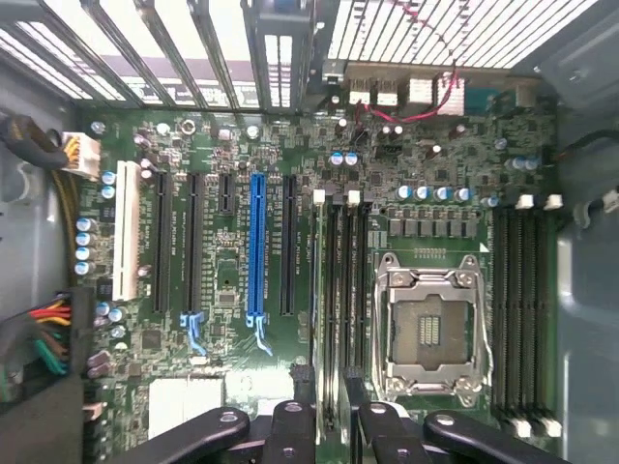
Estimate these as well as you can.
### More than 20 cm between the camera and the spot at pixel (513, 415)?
Yes

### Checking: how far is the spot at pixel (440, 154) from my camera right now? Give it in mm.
262 mm

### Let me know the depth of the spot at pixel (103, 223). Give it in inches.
10 in

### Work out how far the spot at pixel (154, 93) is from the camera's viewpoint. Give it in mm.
228 mm

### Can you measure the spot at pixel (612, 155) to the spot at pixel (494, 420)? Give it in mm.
185 mm

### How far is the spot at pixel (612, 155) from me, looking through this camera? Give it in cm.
22 cm

